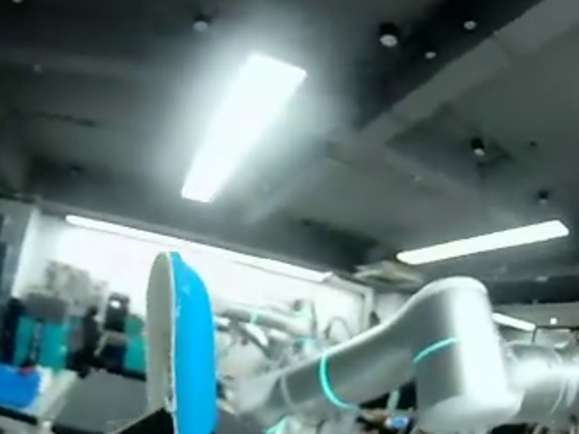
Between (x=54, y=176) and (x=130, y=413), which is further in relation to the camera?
(x=54, y=176)

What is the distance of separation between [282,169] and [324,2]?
1.880 meters

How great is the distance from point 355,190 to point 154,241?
8.208 feet

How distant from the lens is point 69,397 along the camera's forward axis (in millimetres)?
1346

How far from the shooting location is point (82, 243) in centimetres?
402.2

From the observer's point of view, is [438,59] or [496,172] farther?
[496,172]

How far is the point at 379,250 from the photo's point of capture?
501.2cm

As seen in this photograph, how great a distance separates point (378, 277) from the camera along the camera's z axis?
5074mm

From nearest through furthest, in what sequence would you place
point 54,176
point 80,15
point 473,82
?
point 473,82 → point 80,15 → point 54,176

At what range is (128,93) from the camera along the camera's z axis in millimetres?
2761

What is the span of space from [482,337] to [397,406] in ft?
6.400

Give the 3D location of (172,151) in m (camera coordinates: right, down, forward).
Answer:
(-1.137, -0.677, 3.597)

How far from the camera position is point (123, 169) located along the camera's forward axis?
4014mm

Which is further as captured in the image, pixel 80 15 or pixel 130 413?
pixel 80 15

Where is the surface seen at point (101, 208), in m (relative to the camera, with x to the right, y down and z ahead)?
(-2.223, -0.153, 4.102)

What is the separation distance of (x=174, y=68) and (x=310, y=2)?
1.096 meters

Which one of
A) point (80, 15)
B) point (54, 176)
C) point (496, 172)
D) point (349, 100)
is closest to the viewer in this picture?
point (80, 15)

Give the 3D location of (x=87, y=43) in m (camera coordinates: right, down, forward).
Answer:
(-1.338, -1.325, 2.221)

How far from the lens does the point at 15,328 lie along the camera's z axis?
1.588 m

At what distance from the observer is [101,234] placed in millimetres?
4150

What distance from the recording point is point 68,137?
343.6 cm

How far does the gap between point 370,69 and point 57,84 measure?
2496 mm

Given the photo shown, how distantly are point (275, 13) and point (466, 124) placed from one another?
62.18 inches
